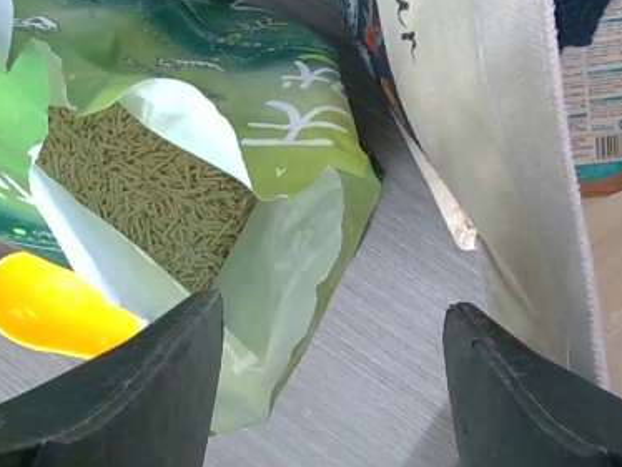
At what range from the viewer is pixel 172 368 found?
0.11 metres

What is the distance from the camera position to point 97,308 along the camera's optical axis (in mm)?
375

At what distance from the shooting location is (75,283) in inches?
14.84

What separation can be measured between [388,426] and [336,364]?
0.156 feet

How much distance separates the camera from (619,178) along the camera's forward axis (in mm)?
285

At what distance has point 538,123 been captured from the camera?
10.2cm

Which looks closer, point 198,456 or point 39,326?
point 198,456

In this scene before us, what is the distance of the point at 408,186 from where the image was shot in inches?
14.07

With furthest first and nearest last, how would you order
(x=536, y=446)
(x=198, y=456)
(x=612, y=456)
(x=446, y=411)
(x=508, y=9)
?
(x=446, y=411), (x=198, y=456), (x=508, y=9), (x=536, y=446), (x=612, y=456)

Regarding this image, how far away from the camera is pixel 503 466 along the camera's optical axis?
0.307 feet

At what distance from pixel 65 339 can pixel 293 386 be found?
13.3 centimetres

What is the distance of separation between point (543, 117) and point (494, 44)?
1.8 cm

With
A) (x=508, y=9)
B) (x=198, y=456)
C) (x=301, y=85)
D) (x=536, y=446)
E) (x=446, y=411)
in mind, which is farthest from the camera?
(x=446, y=411)

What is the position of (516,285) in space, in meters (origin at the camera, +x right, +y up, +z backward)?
(0.043, -0.011, -0.134)

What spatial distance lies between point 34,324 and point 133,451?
0.32 m

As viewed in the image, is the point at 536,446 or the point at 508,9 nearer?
the point at 536,446

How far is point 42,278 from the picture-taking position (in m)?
0.38

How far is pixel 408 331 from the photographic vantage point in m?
0.37

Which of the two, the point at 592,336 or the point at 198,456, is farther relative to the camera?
the point at 198,456

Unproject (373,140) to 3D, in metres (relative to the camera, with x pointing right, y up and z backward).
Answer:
(0.034, 0.051, -0.357)

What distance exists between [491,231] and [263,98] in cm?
8.9

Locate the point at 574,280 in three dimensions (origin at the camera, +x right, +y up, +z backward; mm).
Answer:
(44, -8, -105)

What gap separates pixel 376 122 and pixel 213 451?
224 millimetres
